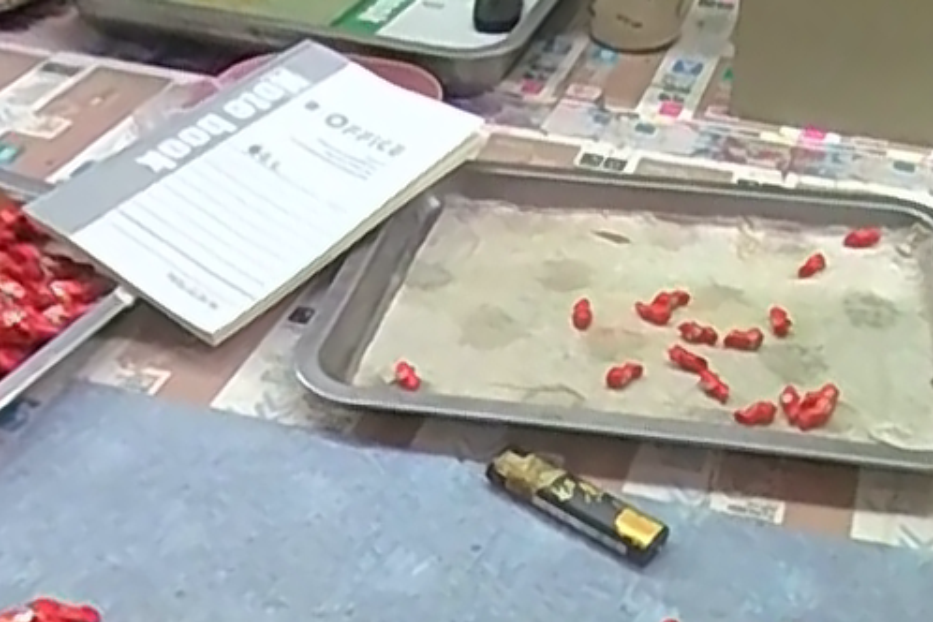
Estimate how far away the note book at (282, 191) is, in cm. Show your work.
Endpoints: (25, 211), (481, 119)
True span ≈ 24.9 cm
Span in pixels = √((481 − 25)² + (211 − 119)²) = 465 px
Focal length ≈ 1130 px
Distance from the camera = focal length × true span ÷ span in pixels = 1130 × 24.9 ÷ 465 = 60.5 cm
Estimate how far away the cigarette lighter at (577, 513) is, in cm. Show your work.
Endpoints: (494, 457), (660, 548)
True span ≈ 7.8 cm
Span in pixels = √((660 − 494)² + (548 − 457)²) = 189 px
Distance from the camera = focal length × true span ÷ span in pixels = 1130 × 7.8 ÷ 189 = 46.6 cm
